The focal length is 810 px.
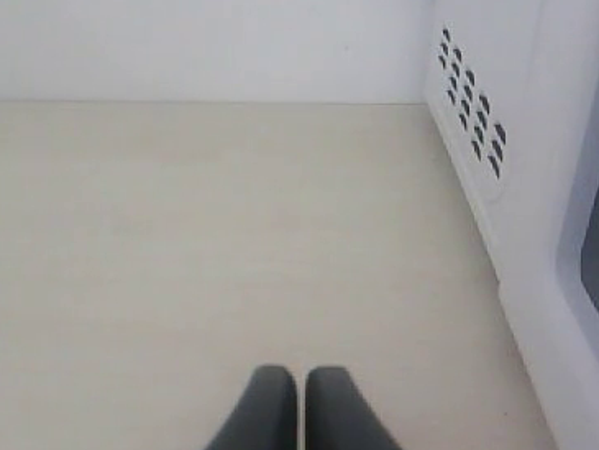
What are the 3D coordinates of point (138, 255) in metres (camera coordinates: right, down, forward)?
(-0.097, 0.018, 0.488)

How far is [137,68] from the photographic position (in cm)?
64.8

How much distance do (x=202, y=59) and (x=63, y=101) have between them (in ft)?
0.40

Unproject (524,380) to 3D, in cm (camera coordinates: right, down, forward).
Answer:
(11.2, 7.7, 39.9)

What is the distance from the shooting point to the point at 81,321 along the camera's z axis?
432 mm

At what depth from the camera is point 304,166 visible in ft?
1.93

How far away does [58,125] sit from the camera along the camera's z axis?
63.9cm

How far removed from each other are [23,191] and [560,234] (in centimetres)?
35.5

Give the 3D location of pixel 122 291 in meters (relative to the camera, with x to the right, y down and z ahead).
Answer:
(-0.100, 0.038, 0.455)

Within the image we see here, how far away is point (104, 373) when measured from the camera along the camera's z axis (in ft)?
1.30

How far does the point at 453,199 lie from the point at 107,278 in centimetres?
23.8

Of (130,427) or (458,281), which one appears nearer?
(130,427)

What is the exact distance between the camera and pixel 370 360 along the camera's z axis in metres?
0.41

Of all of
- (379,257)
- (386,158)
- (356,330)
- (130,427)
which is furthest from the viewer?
(386,158)

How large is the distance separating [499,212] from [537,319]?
0.08m

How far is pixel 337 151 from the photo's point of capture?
61.0 centimetres

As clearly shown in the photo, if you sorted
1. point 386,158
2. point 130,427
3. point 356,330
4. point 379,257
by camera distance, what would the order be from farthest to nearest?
1. point 386,158
2. point 379,257
3. point 356,330
4. point 130,427

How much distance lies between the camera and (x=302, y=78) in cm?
65.8

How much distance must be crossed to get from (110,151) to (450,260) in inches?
10.58

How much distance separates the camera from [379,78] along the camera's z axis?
661 mm

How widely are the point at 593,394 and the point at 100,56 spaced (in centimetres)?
46.0

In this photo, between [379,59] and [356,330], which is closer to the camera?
[356,330]

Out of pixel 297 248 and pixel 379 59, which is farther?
pixel 379 59
